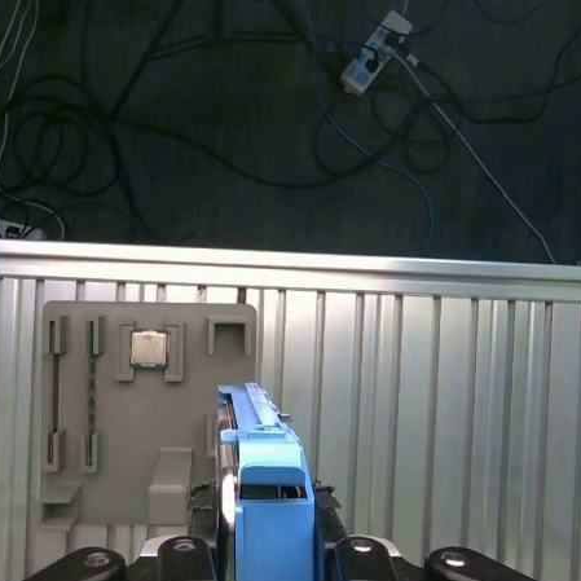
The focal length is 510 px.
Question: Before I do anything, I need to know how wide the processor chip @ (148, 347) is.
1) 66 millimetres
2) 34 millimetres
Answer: 2

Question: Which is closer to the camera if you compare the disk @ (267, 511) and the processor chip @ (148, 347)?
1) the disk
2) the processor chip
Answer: 1

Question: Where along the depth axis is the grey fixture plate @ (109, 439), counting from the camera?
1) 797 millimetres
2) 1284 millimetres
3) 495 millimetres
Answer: 3

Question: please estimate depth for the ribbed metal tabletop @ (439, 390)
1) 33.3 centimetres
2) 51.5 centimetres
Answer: 2

